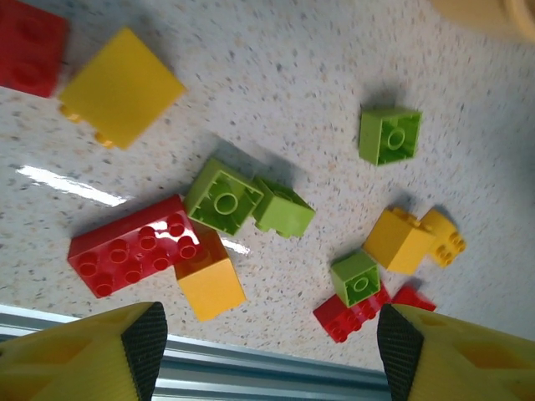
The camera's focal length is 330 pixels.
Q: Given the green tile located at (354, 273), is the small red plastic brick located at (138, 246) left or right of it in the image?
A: Left
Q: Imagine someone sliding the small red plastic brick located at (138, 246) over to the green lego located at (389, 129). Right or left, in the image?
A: Right
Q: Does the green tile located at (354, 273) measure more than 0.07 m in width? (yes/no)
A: No
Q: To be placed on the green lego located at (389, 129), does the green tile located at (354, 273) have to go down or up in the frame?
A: Up
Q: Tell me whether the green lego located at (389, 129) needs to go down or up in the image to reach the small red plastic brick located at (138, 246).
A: Down
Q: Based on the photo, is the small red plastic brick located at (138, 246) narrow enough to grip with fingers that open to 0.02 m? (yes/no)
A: No
